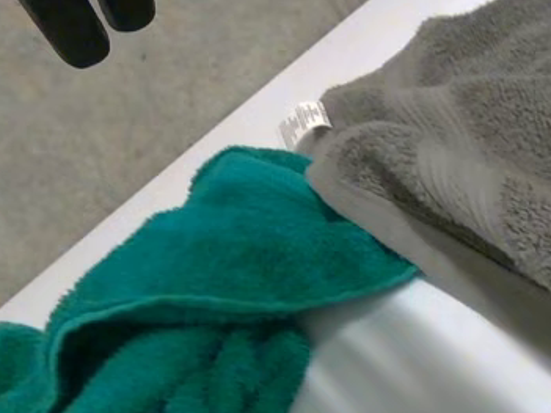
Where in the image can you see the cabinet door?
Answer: Cabinet door not found.
